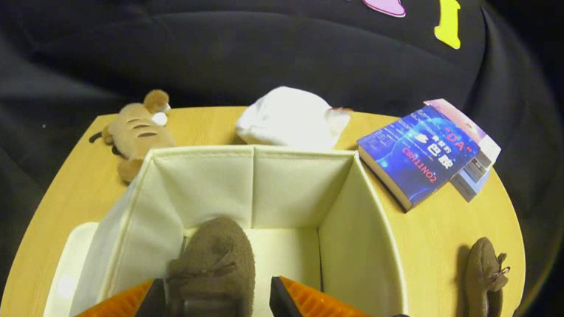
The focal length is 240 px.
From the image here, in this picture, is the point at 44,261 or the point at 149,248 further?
the point at 44,261

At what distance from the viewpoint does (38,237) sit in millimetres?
257

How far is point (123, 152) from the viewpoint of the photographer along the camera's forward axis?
14.46 inches

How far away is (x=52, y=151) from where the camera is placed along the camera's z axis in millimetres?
484

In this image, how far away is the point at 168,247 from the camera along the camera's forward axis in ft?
0.716

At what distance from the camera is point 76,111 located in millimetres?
475

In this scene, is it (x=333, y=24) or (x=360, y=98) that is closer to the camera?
(x=333, y=24)

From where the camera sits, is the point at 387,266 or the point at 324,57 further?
the point at 324,57

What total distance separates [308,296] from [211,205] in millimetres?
182

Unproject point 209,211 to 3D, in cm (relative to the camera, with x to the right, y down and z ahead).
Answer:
(-8.4, 7.2, 26.9)

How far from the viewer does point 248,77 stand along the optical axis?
561 millimetres

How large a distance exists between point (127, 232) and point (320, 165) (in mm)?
182

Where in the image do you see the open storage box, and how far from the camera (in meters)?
(367, 221), 0.194 meters

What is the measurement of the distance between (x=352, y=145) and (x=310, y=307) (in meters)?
0.425

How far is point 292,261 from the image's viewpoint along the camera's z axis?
0.940 ft

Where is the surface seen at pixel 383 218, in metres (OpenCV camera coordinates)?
(0.080, 0.048, 0.170)

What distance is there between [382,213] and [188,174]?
181mm

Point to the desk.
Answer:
(426, 236)

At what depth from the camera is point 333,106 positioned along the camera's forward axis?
2.190 ft
